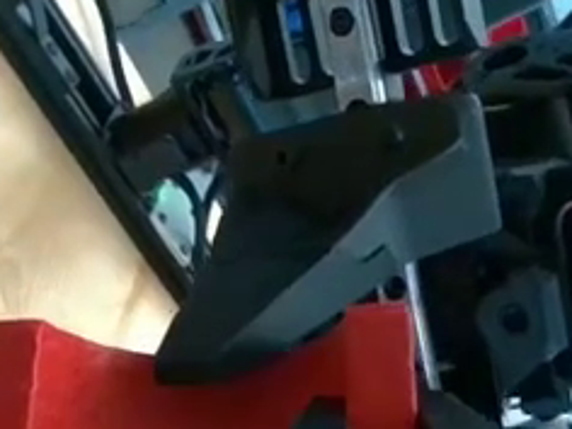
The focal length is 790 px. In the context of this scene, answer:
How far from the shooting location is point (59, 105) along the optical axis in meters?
0.518

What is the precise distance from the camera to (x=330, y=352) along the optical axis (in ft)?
0.378

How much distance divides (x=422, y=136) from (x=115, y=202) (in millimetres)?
418

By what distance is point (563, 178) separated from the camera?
19.4 cm

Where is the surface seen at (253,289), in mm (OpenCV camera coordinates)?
(-5, 12, 129)

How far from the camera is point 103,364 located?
0.378 feet

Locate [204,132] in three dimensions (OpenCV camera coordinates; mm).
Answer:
(-54, -54, 531)

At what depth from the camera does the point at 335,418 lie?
0.094 meters

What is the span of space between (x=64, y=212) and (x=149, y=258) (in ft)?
0.301

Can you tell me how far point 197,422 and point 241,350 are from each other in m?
0.012

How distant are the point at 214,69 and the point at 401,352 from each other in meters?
0.424

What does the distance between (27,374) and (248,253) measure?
49mm

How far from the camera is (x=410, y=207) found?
0.154 meters

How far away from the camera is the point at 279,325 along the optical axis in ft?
0.404

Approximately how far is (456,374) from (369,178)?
57mm

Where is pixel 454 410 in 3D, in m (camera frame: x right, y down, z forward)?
(0.021, 0.024, 0.095)

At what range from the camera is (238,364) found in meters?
0.116

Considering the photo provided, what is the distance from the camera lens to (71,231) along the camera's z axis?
495mm
